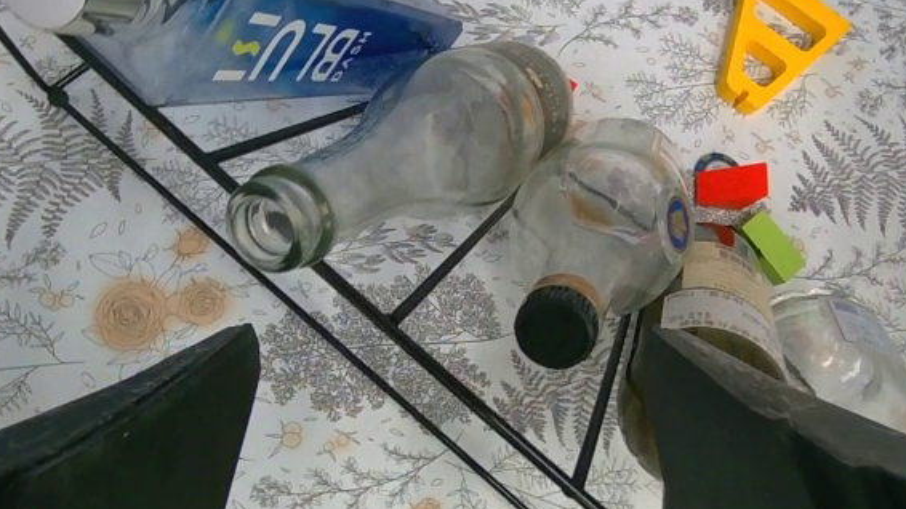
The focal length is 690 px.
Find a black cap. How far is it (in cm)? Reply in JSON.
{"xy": [556, 317], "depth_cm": 23.3}
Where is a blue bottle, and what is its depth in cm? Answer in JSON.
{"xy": [226, 5], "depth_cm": 22.0}
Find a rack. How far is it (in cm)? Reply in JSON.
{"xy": [141, 106], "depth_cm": 23.3}
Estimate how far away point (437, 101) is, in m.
0.301
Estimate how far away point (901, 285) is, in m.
0.522
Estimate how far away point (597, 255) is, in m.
0.302
